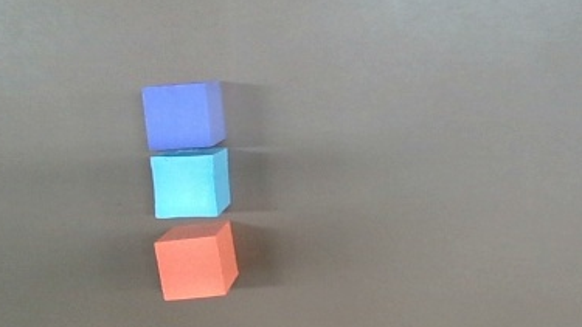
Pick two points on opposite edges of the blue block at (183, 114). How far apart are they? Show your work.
Actual span ≈ 6.1 cm
Edges: (181, 85), (187, 148)
Apparent span = √((187 − 181)² + (148 − 85)²) = 63 px
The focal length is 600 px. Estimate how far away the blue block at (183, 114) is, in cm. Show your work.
Depth = focal length × actual span / apparent span = 600 × 6.1 / 63 = 58.1 cm
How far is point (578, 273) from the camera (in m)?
0.63
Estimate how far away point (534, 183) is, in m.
0.61
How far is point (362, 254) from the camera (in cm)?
63.6
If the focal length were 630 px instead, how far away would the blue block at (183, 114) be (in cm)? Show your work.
Depth = focal length × actual span / apparent span = 630 × 6.1 / 63 = 61.0 cm
